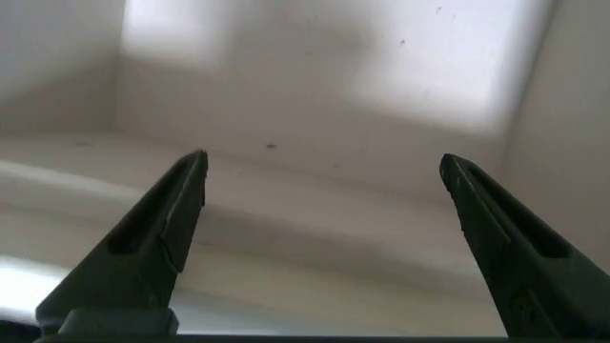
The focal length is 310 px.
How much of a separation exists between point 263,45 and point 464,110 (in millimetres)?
177

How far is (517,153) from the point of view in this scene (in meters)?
0.246

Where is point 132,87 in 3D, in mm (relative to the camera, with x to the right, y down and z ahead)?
(-139, -67, 253)

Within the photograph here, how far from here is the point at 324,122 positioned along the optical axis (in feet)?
0.876

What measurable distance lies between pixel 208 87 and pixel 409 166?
18.3 centimetres

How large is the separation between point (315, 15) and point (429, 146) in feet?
0.472

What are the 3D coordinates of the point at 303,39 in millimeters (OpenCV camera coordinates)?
(-1, -106, 254)

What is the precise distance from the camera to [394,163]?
27.2cm

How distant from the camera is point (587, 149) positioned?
0.188 metres

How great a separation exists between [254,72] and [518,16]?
21.5cm

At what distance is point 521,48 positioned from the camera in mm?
248

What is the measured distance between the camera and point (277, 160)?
269mm

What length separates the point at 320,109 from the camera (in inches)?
10.43

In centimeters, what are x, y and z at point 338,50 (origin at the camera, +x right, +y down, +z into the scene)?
(2.8, -9.8, 25.6)

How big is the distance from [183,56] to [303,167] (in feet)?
0.438

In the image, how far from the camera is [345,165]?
27.2 centimetres

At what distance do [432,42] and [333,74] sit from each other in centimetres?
8.4

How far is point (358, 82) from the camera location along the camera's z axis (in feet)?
0.857
